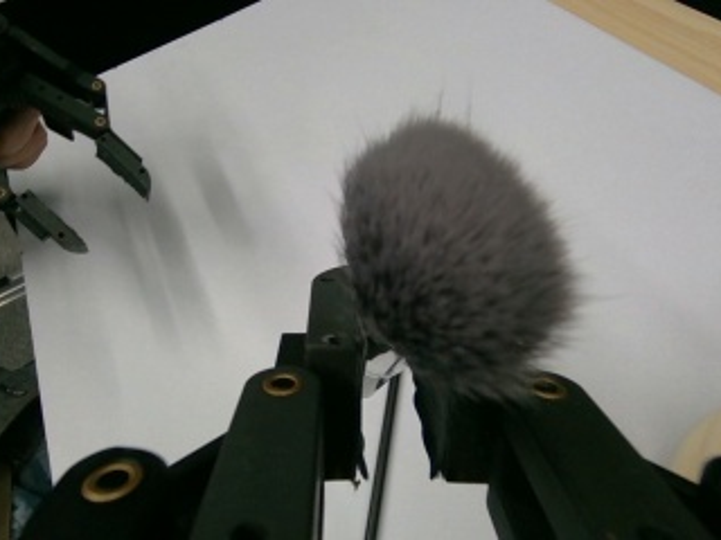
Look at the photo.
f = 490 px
[request] How far back from the lens is the point at (x=526, y=111)? A rough figure will do. Reply in plain English.
[reply] The camera sees the point at (x=526, y=111) at a depth of 37 centimeters.
[request] Which is at a greater distance from the camera, the point at (x=16, y=39) or the point at (x=571, y=403)? Reply in plain English.
[reply] Of the point at (x=16, y=39) and the point at (x=571, y=403), the one with the larger depth is the point at (x=16, y=39).
[request] Which of the point at (x=7, y=372) or the point at (x=620, y=284) is the shorter distance from the camera? Reply in plain English.
[reply] Comparing how far the point at (x=7, y=372) and the point at (x=620, y=284) are from the camera, the nearer is the point at (x=620, y=284).
[request] Checking: how far is the point at (x=118, y=165) from my camera right now? A rough figure will do. Reply in plain English.
[reply] From the viewpoint of this photo, the point at (x=118, y=165) is 27 centimeters away.
[request] Find the distance between the point at (x=609, y=48) and the camera. A rough figure will do. Reply in plain English.
[reply] The point at (x=609, y=48) sits 39 centimeters from the camera.
[request] Between the point at (x=620, y=284) and the point at (x=118, y=165), how far is it? A rough figure will do. Reply in plain English.
[reply] In the real scene, the point at (x=118, y=165) and the point at (x=620, y=284) are separated by 29 centimeters, point to point.
